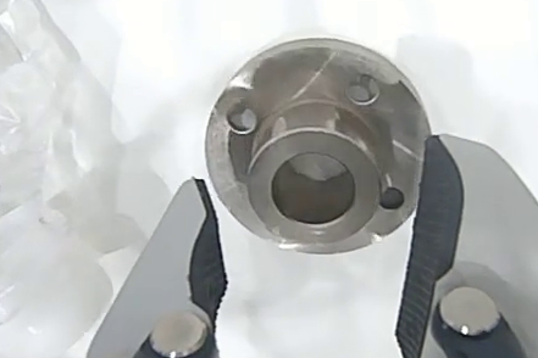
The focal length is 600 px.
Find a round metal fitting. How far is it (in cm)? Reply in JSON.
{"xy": [316, 132], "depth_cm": 13.4}
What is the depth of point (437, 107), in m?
0.146
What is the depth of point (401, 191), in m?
0.145
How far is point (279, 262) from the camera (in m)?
0.171
